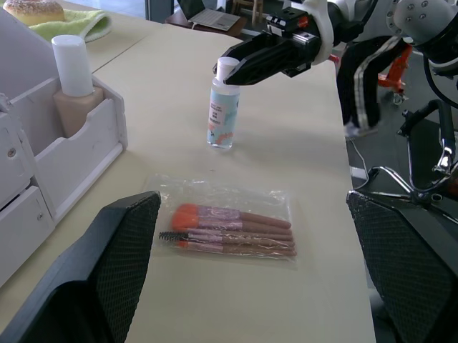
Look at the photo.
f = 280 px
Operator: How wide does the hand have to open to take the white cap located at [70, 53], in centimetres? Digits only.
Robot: 2.5
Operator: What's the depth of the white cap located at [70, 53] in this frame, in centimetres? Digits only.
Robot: 22.4
